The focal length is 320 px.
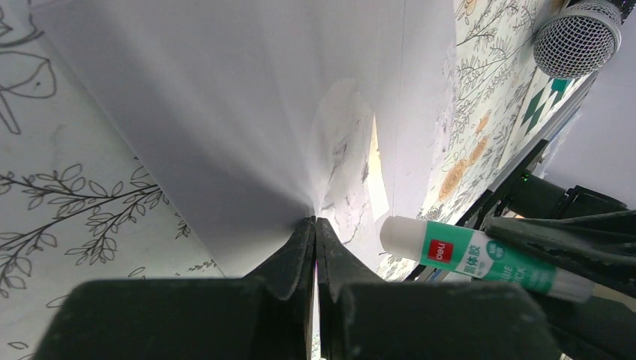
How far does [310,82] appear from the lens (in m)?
0.110

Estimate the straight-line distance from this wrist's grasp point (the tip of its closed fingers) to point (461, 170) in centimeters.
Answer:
19.3

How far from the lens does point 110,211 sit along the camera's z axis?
8.4 centimetres

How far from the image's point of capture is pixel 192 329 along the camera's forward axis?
1.21 inches

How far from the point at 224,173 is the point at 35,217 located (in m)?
0.047

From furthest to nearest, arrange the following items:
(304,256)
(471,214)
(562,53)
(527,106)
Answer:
(471,214), (527,106), (562,53), (304,256)

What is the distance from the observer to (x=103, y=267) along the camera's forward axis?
3.56 inches

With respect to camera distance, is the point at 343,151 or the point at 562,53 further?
the point at 562,53

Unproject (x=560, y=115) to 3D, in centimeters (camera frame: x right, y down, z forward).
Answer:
(40.5, -11.4, 53.6)

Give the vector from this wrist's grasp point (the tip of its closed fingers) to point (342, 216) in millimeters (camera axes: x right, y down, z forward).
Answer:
(14, -1, 24)

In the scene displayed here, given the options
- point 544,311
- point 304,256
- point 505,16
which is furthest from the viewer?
point 505,16

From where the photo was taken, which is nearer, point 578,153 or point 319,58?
point 319,58

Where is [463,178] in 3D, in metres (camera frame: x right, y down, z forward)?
(0.136, -0.005, 0.304)

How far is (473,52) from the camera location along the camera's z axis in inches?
7.41

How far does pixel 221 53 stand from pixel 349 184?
9.5 cm

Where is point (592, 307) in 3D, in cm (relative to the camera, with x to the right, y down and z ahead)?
(10.4, 4.7, 12.2)

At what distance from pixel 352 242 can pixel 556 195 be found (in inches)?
15.68

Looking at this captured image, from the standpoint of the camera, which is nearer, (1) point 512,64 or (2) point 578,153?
(1) point 512,64

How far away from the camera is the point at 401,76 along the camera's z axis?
148mm

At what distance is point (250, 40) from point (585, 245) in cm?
12.8

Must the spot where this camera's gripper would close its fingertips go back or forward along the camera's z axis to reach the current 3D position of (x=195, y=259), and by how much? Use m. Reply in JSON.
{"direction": "back", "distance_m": 0.036}

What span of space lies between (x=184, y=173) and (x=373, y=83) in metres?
0.085

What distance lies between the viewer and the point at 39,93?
0.063 m

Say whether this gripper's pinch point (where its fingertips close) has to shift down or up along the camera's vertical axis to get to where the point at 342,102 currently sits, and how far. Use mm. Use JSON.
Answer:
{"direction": "up", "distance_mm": 51}

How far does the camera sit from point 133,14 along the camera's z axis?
6.7 cm

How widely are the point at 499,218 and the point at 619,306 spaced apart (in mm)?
54

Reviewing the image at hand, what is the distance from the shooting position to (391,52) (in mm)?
134
